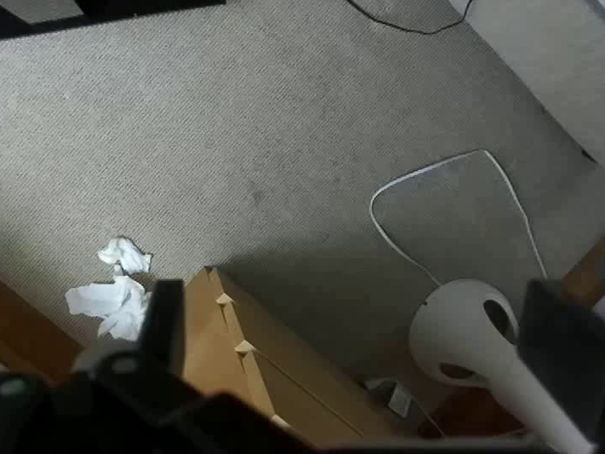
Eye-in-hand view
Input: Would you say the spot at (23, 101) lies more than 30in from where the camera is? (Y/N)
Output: Y
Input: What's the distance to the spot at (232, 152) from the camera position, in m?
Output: 1.354
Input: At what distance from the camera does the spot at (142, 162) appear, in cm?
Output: 131.3
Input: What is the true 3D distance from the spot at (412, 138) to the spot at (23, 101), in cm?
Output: 84.3
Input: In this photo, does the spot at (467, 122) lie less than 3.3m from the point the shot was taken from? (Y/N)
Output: Y
